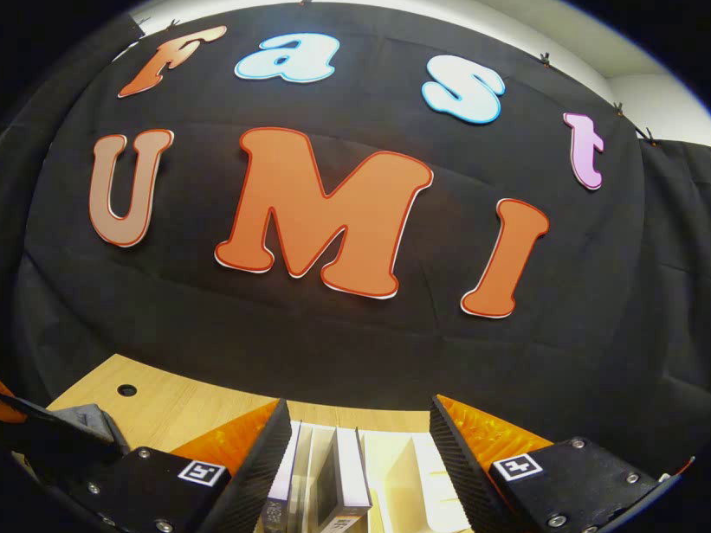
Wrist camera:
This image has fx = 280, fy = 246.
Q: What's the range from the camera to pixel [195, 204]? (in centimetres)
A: 48.3 cm
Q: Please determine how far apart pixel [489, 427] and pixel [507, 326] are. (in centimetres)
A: 61.4 cm
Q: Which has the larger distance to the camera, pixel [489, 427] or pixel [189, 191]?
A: pixel [189, 191]
